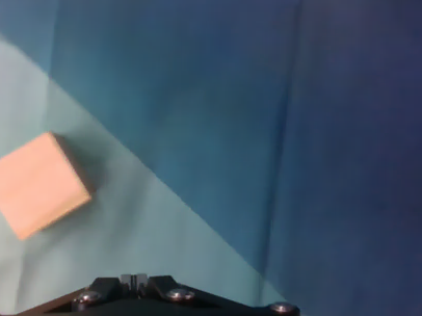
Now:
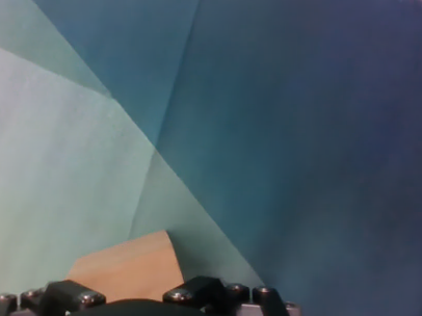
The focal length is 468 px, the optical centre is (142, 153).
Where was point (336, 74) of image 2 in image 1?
[177, 1]
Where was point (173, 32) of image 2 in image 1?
out of view
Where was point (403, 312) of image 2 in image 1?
[252, 172]
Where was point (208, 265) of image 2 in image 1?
[101, 158]
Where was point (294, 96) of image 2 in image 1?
[148, 21]
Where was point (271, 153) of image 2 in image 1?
[137, 67]
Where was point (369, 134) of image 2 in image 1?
[208, 43]
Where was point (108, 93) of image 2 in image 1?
[6, 38]
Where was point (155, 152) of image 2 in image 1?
[48, 78]
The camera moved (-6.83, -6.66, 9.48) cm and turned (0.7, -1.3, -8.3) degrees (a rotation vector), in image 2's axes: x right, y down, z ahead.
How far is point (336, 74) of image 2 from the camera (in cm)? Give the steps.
Match in image 1: (177, 1)
Lens distortion: small
Corrected for the turn = (177, 1) rotated by (-0.7, 1.3, 8.3) degrees = (209, 14)
Disparity in x = 209 − 336 = -127 px
Pixels from centre = 209 − 142 = 67 px
Depth = (focal length × move right − pixels from centre × move ahead) / disparity = (468 × (-6.83) − 67 × 9.48) / (-127) = (-3196.44 − 635.16) / (-127) = -3831.6 / (-127) = 30.2 cm
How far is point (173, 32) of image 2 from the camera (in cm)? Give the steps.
Match in image 1: out of view, so can't triangulate
Estimated depth ≈ 30.1 cm
